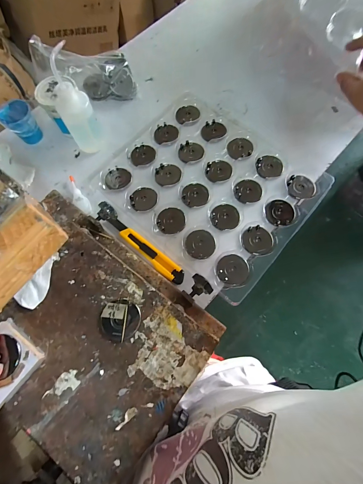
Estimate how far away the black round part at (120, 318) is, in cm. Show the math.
Edge pixels: (120, 299), (120, 342)
Physical span ≈ 6.2 cm
Span in pixels = 342 - 299 = 43 px
Focal length ≈ 240 px
Distance = focal length × physical span / span in pixels = 240 × 6.2 / 43 = 34.6 cm
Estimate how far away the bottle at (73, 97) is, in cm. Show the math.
Edge pixels: (51, 51), (93, 153)
Physical span ≈ 21.1 cm
Span in pixels = √((93 - 51)² + (153 - 51)²) = 110 px
Distance = focal length × physical span / span in pixels = 240 × 21.1 / 110 = 46.0 cm
